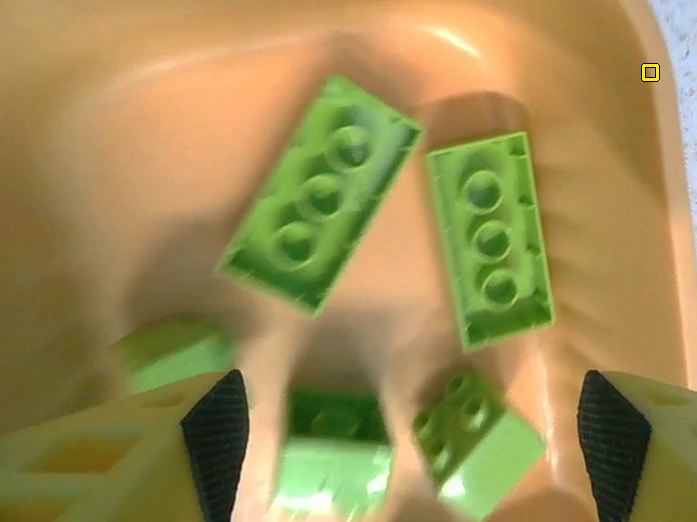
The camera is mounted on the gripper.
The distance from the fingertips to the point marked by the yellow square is 0.084 meters.
